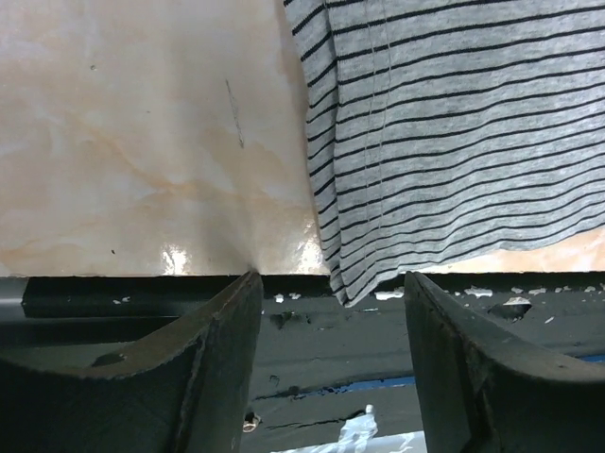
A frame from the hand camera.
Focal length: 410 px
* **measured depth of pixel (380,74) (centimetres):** 11.3
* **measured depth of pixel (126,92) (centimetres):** 10.3
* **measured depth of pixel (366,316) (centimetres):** 17.6
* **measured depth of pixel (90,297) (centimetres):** 13.8
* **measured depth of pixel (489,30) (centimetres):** 11.2
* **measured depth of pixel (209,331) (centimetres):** 9.2
